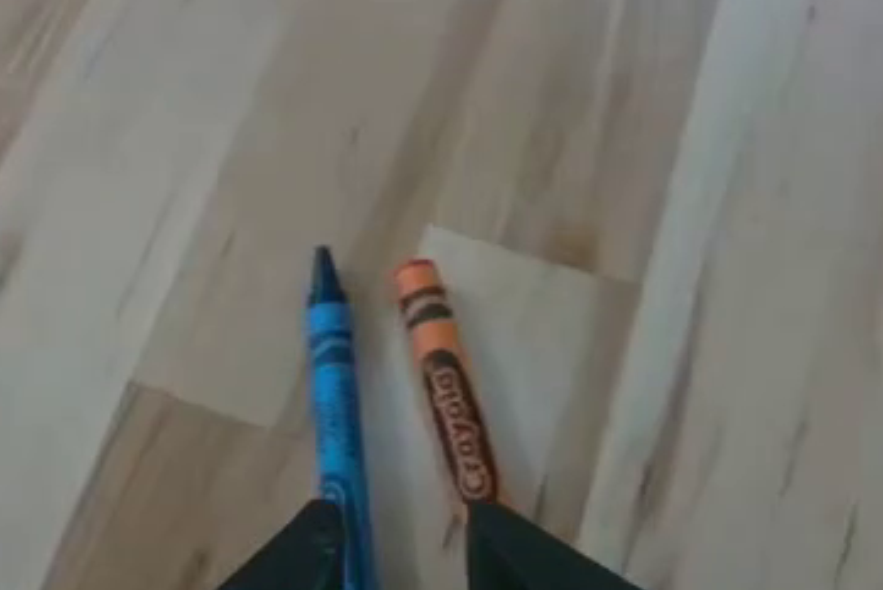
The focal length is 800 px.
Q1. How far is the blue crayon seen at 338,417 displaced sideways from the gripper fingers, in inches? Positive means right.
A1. -0.4

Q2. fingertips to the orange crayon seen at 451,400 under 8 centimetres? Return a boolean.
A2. True

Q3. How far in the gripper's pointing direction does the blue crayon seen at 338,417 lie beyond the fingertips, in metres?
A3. 0.037

